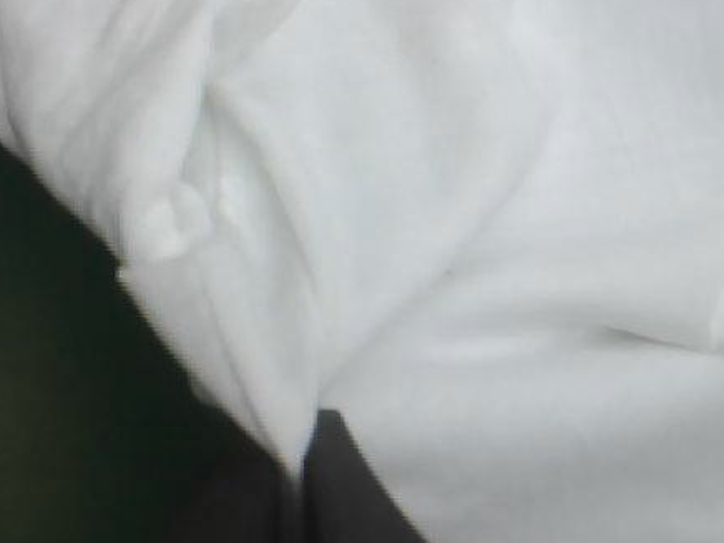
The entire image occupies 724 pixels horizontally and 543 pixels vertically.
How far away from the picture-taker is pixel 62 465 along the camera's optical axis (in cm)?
23.0

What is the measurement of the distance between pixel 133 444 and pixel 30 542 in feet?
0.138

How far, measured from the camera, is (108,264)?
0.730 ft

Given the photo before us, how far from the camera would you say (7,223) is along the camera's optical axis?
217 millimetres

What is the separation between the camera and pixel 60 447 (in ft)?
0.751

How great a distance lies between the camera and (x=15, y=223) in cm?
21.7

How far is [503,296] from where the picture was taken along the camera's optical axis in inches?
7.23

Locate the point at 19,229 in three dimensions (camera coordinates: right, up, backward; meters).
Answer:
(-0.094, 0.011, -0.218)

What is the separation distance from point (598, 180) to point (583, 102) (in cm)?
1.8

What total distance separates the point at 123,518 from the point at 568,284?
0.141 meters

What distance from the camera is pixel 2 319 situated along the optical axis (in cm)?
22.1

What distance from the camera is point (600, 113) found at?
0.631ft

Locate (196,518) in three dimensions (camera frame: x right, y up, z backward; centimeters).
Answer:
(-1.7, -2.6, -8.6)

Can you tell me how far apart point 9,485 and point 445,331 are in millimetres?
137

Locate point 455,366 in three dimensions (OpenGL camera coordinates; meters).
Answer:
(0.020, -0.021, -0.182)

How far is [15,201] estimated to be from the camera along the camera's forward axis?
21.6cm

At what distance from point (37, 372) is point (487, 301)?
12.7 centimetres

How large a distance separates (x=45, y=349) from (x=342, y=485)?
156 millimetres
